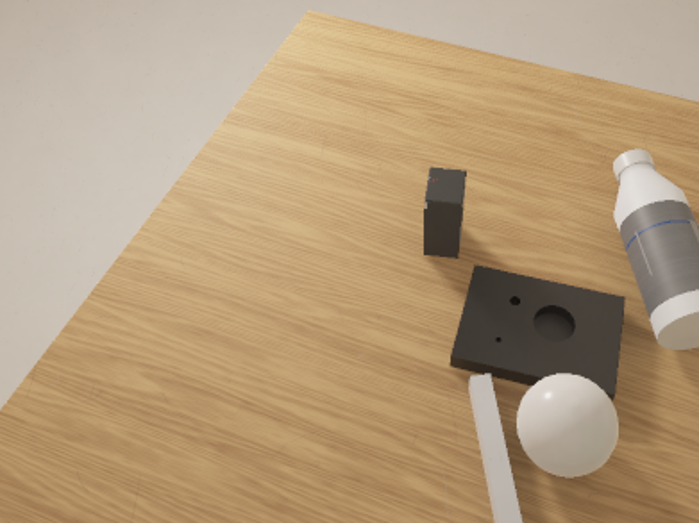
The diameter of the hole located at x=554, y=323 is 29 millimetres.
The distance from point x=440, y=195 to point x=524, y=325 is 106 millimetres.
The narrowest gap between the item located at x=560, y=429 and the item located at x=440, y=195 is 124 millimetres.
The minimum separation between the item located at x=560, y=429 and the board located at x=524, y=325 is 7 millimetres.
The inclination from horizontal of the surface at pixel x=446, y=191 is 1 deg.
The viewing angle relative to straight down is 35 deg.
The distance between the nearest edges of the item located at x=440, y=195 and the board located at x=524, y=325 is 19 millimetres.
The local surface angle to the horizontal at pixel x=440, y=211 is 89 deg.
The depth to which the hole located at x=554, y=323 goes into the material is 10 millimetres.
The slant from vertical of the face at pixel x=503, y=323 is 90 deg.
